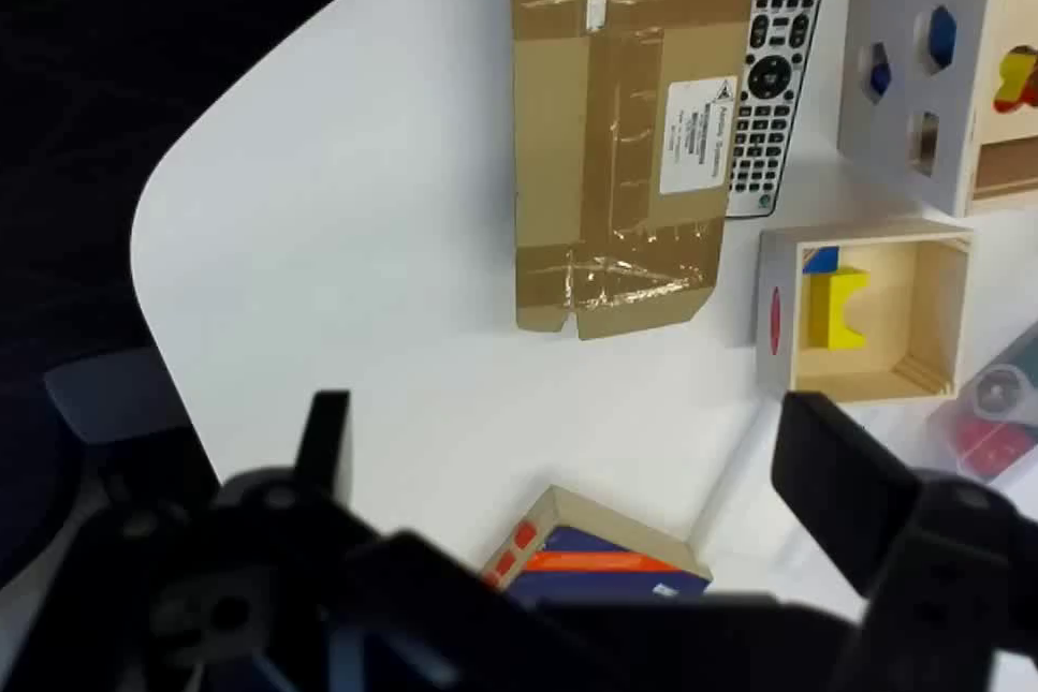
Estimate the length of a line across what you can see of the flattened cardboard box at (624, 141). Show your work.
Actual size ≈ 15.6 cm
Opposite edges: (513, 141), (732, 141)
Size in pixels = 732 - 513 = 219 px
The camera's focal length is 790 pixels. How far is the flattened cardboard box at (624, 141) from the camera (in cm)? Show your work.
Depth = focal length · actual size / size in pixels = 790 · 15.6 / 219 = 56.3 cm
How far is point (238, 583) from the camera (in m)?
0.113
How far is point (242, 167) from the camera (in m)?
0.581
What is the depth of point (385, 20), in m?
0.535
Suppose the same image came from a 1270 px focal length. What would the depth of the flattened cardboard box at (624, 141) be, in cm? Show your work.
Depth = focal length · actual size / size in pixels = 1270 · 15.6 / 219 = 90.5 cm
